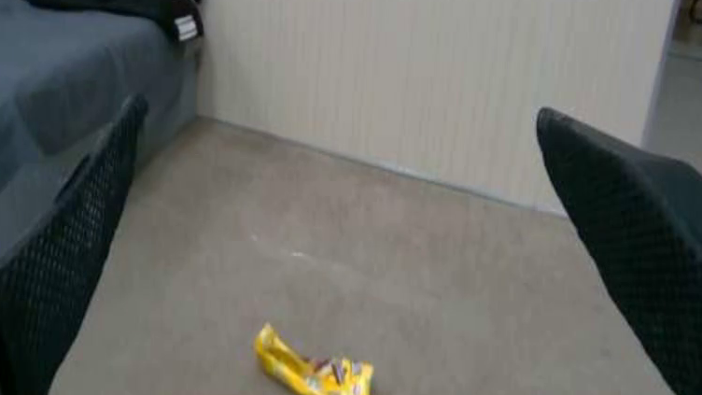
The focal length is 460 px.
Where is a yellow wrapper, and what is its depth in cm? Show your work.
Position in the image: (333, 384)
Opposite edges: (255, 350), (369, 394)
Size in pixels = sqrt((369 - 255)^2 + (394 - 350)^2) = 122 px
True size: about 17.8 cm
Distance from the camera = focal length * true size / size in pixels = 460 * 17.8 / 122 = 67.1 cm
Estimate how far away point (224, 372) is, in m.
0.717
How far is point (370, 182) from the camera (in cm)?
124.5
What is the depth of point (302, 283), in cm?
90.1
